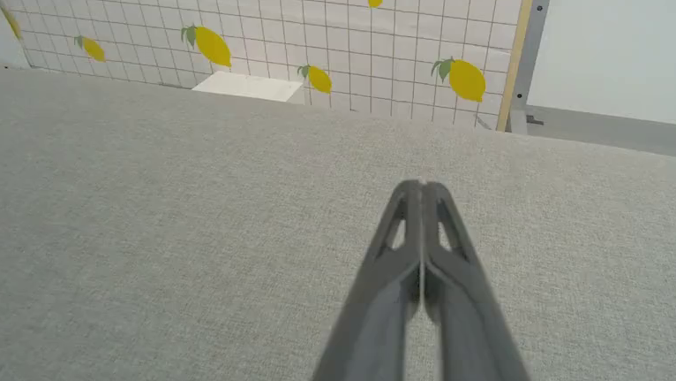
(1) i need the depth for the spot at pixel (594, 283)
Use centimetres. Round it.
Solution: 27 centimetres
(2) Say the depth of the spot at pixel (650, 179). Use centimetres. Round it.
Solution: 36 centimetres
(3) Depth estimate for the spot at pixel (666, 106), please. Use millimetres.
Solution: 914 millimetres
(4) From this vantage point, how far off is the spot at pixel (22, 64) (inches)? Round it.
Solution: 49 inches
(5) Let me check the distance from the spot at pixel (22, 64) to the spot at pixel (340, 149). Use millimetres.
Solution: 1249 millimetres
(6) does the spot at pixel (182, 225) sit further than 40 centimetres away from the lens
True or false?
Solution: false
